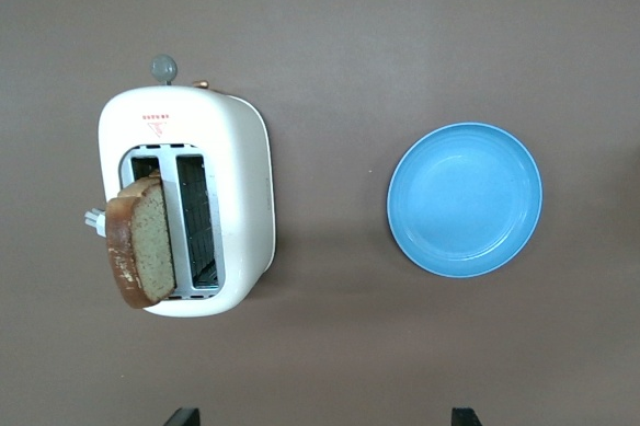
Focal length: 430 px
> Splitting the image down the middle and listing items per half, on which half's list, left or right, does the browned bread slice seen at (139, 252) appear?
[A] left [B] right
A
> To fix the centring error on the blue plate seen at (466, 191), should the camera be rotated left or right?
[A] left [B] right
B
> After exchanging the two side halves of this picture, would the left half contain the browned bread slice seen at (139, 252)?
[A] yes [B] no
B
